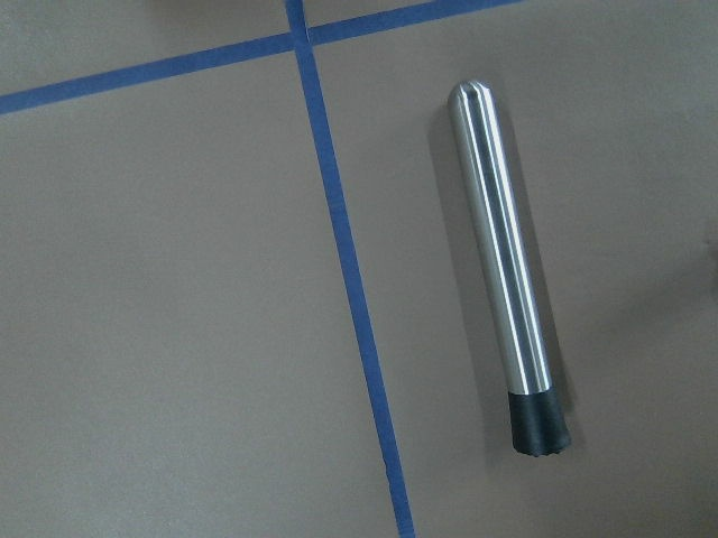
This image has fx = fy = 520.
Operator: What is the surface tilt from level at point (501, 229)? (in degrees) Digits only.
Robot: 2
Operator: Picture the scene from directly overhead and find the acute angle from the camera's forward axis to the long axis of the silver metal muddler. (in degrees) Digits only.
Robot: 8
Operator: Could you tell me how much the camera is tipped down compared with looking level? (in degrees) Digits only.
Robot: 84
